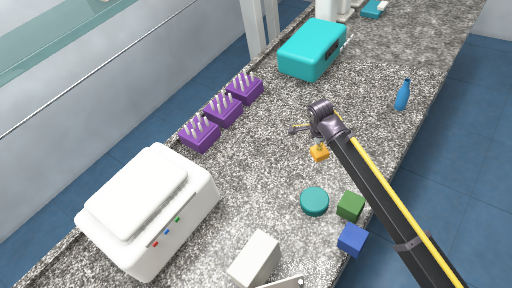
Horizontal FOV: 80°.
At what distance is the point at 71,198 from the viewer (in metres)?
2.682

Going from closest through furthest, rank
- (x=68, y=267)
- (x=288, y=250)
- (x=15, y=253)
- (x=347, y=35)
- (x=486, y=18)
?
(x=288, y=250) < (x=68, y=267) < (x=347, y=35) < (x=15, y=253) < (x=486, y=18)

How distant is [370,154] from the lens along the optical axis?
153.0cm

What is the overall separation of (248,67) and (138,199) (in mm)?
1192

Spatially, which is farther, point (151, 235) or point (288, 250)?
point (288, 250)

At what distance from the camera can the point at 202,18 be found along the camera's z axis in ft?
10.773

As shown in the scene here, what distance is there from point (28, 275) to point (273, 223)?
1.106 meters

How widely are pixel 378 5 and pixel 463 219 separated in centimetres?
160.8

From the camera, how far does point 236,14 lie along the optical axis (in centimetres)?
368.6

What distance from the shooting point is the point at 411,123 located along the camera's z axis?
1.612m

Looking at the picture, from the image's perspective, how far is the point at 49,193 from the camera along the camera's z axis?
105.07 inches

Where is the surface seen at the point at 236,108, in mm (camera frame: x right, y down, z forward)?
(-112, -205, 1766)

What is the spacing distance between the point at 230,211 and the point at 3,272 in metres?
2.118

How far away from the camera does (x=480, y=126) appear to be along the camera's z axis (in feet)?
8.275

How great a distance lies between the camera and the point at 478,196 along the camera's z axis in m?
2.161

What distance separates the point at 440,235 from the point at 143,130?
2686mm

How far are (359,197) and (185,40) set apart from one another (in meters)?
2.605

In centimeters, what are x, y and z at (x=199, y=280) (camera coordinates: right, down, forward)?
(-23.4, 56.6, 127.0)

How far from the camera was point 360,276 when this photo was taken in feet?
6.402

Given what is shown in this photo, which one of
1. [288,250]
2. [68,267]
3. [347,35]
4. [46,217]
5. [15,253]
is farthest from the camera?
[46,217]

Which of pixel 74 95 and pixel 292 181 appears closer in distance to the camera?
pixel 292 181

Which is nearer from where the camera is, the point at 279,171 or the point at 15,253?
the point at 279,171

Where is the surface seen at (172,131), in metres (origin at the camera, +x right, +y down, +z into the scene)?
(-0.821, -0.123, 3.014)
